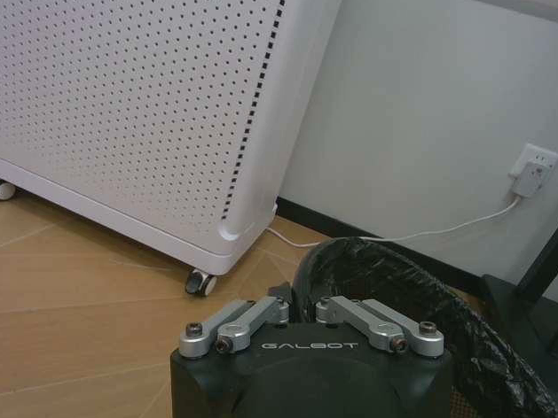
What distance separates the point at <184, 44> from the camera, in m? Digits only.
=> 0.52
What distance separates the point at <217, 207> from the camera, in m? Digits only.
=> 0.58
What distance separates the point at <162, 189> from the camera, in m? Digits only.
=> 0.60
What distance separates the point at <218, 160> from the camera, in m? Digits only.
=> 0.56
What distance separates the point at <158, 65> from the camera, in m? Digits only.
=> 0.54
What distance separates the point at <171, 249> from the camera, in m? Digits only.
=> 0.64
